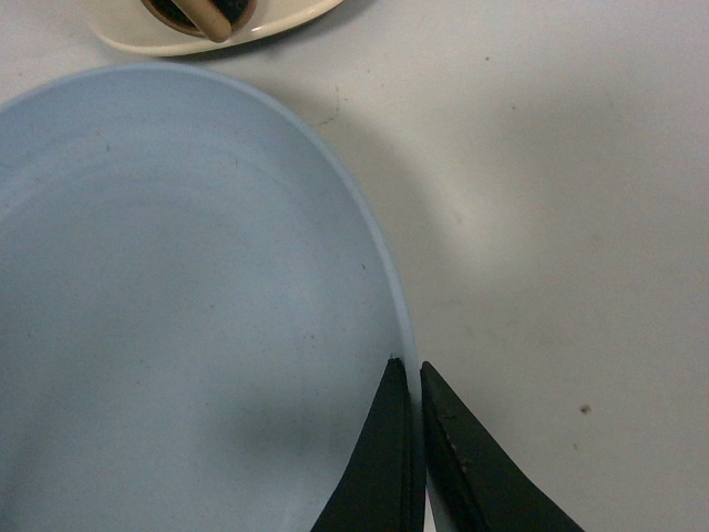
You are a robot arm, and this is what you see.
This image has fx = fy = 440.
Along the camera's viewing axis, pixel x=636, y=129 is 15.5 centimeters out.
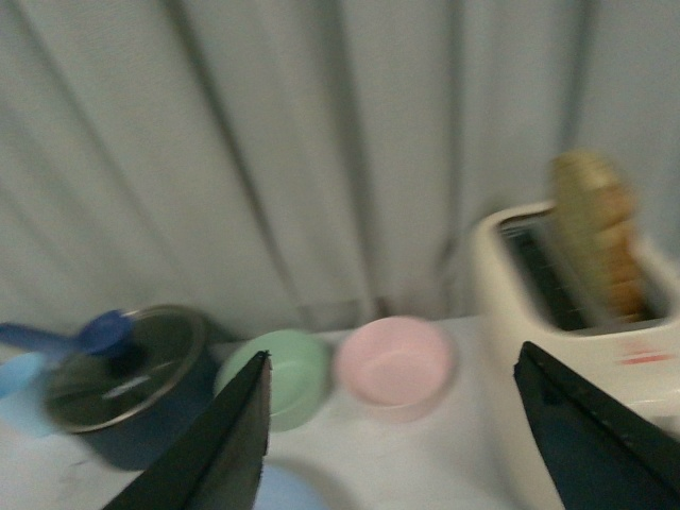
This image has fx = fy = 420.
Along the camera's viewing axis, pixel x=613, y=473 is 6.7 centimeters out.
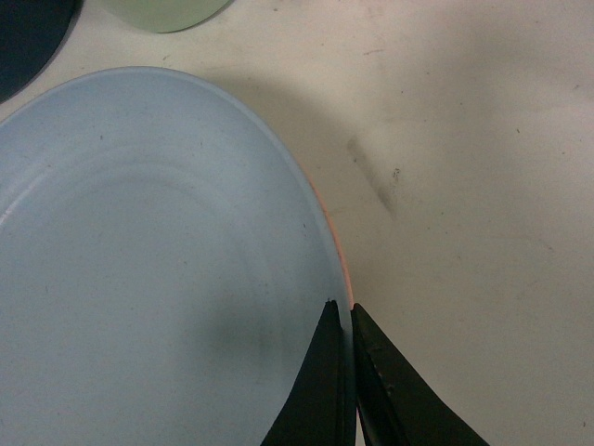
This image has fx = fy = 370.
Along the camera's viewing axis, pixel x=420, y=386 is 6.9 centimeters out.
